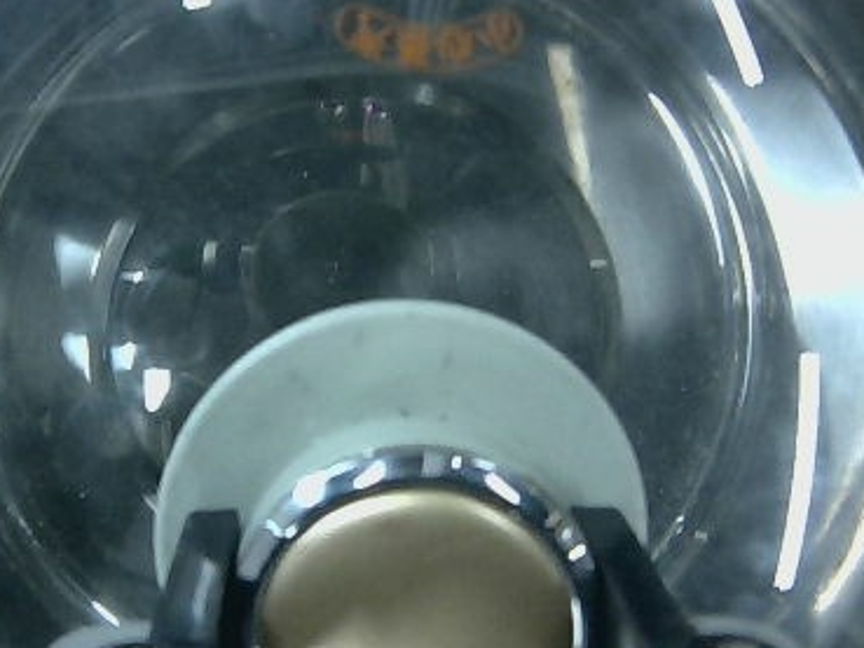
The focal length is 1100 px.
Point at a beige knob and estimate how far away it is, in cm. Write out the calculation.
Pixel: (413, 642)
Edge pixels: (258, 636), (572, 636)
Size in pixels = 572 − 258 = 314 px
Physical size ≈ 3.6 cm
Depth = focal length × physical size ÷ size in pixels = 1100 × 3.6 ÷ 314 = 12.6 cm
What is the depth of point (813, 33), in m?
0.186
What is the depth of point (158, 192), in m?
0.229
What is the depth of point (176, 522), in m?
0.153
